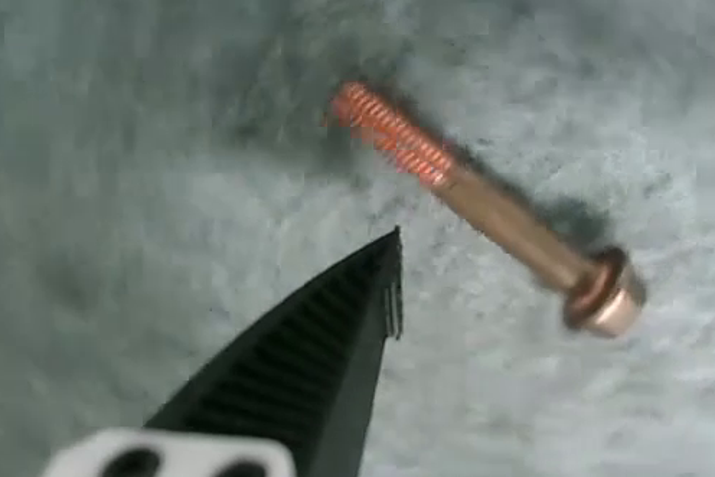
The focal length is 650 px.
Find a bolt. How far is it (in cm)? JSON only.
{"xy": [486, 211], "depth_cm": 12.7}
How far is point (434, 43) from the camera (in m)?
0.13
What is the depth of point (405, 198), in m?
0.14
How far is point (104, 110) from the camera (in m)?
0.13
